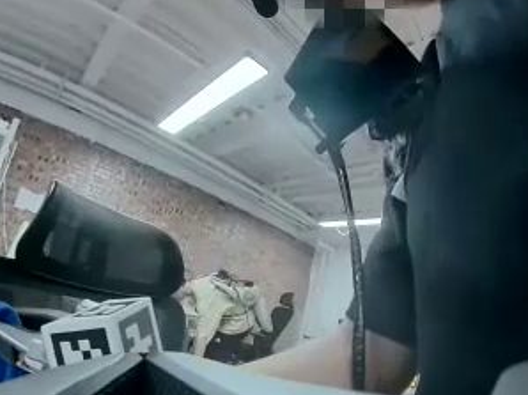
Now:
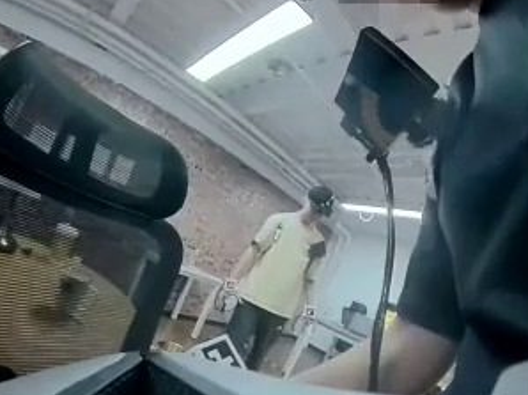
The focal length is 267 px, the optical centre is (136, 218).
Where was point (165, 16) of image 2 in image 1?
[132, 76]
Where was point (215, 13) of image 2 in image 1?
[179, 70]
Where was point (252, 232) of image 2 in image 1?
[237, 265]
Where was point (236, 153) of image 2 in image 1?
[213, 192]
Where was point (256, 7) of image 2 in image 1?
[217, 63]
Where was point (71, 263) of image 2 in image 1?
hidden
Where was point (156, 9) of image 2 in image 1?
[123, 70]
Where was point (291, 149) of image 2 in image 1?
[264, 181]
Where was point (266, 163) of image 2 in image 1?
[243, 198]
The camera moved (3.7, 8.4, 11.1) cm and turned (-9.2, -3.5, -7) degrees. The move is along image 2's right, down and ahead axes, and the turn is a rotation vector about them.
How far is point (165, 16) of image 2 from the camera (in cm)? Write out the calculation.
In image 1: (132, 76)
Lens distortion: too large to triangulate
Depth by eye ~ 231.5 cm
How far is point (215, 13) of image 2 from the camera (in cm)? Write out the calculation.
In image 1: (179, 70)
Lens distortion: too large to triangulate
Depth by eye ~ 203.7 cm
